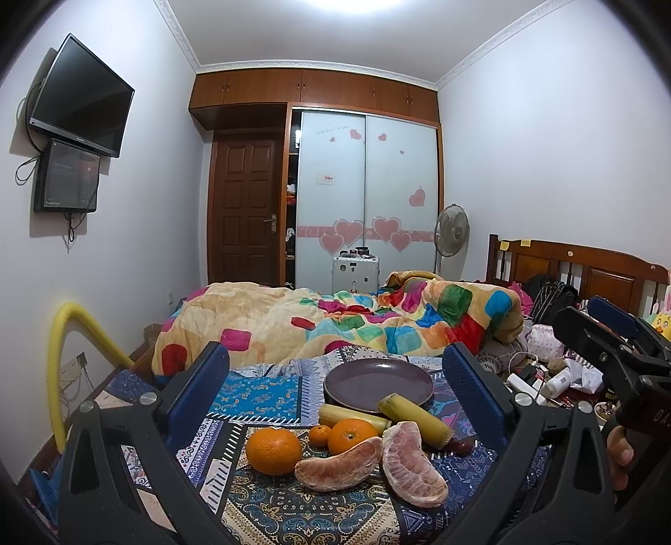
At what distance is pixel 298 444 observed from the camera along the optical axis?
24.8 cm

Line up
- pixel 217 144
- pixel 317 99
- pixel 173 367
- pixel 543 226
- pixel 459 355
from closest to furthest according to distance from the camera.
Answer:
pixel 459 355 < pixel 173 367 < pixel 543 226 < pixel 317 99 < pixel 217 144

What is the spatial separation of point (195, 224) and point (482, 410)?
118.12 inches

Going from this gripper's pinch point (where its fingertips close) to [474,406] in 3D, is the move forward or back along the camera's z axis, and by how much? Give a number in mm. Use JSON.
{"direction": "back", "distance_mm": 53}

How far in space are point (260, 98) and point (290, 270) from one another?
66.32 inches

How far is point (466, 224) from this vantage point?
6.317ft

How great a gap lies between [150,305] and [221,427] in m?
1.76

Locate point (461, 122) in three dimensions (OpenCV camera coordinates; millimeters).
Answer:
(1157, -1373, 1908)

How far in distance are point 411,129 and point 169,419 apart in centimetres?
275.2

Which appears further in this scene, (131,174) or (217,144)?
(217,144)

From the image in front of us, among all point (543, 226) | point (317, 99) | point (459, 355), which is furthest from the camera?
point (317, 99)

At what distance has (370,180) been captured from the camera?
228.0 cm

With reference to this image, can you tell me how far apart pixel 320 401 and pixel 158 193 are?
2037mm

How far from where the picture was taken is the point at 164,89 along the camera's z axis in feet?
4.29

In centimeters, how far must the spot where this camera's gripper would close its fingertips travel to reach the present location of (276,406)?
32.9

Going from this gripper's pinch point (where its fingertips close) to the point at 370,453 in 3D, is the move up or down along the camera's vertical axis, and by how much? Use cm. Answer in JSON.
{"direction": "down", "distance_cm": 16.6}

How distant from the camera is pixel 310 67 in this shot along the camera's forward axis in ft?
6.39

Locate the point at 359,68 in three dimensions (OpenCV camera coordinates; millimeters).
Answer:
(232, -2040, 2006)

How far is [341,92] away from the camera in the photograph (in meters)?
2.06

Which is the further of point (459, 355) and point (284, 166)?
point (284, 166)

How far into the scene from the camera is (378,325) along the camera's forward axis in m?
0.84

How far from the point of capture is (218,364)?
0.325ft

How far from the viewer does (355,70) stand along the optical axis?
79.06 inches

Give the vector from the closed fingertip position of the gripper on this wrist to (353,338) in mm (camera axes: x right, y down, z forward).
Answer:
(52, 170, 626)

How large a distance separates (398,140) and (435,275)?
1.61 metres

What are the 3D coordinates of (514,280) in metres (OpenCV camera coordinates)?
(1.203, 0.067, 1.442)

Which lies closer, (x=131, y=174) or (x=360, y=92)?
(x=131, y=174)
